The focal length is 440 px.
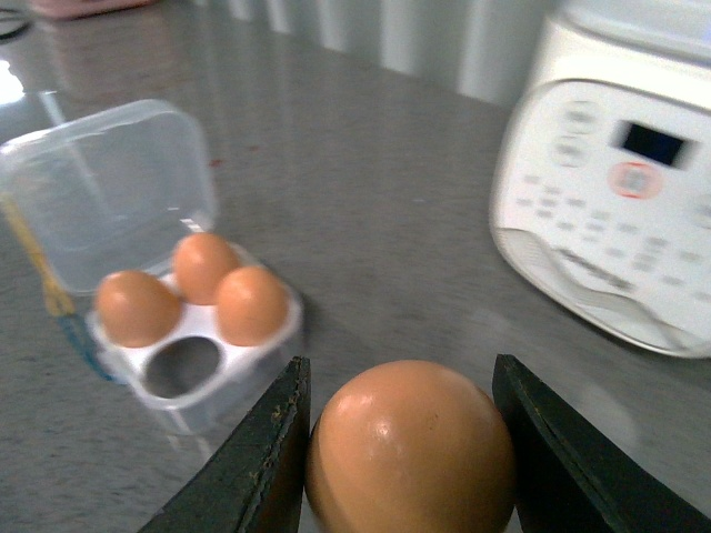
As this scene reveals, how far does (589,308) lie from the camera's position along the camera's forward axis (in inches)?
10.70

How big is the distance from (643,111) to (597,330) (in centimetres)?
13.7

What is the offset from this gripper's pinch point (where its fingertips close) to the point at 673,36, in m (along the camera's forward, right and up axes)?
(0.076, 0.120, 0.117)

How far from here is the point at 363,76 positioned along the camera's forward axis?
62.2 centimetres

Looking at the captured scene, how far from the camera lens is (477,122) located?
1.630ft

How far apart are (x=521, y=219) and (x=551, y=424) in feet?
0.759

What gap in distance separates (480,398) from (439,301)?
218mm

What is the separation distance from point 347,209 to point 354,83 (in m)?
0.297

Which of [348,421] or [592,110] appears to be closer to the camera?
[348,421]

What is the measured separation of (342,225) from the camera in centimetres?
37.1

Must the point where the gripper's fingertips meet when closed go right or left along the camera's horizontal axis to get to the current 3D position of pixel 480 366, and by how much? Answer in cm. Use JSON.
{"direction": "right", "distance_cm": 6.5}

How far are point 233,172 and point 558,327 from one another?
329 millimetres

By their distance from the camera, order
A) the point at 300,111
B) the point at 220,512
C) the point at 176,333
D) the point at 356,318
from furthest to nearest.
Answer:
1. the point at 300,111
2. the point at 356,318
3. the point at 176,333
4. the point at 220,512

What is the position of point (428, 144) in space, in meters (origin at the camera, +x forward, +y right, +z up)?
(0.462, 0.075, 0.133)

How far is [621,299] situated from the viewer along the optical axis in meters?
0.254

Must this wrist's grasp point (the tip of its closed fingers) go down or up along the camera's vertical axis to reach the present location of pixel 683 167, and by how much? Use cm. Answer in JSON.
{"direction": "up", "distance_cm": 6.9}

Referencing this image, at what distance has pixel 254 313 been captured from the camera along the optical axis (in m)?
0.237

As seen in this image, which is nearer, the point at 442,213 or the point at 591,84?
the point at 591,84

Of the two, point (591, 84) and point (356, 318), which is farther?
point (356, 318)

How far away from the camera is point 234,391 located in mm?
239

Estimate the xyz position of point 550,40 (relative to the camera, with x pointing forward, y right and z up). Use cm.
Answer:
(22.3, 9.9, 11.8)

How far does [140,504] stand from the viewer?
211 millimetres

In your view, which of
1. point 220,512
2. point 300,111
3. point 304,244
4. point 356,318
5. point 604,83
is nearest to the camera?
point 220,512

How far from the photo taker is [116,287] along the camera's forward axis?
238mm

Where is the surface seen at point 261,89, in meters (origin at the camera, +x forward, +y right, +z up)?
(0.610, -0.131, 0.253)

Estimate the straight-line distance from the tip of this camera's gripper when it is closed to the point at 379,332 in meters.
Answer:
0.183

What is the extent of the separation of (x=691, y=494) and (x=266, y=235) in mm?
313
